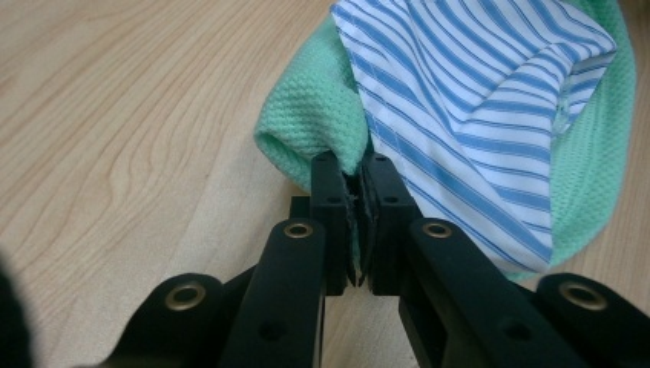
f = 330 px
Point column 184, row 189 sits 129 millimeters from the camera.
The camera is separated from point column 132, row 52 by 158 millimeters.
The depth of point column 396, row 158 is 100 millimeters.
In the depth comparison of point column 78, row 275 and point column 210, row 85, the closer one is point column 78, row 275.
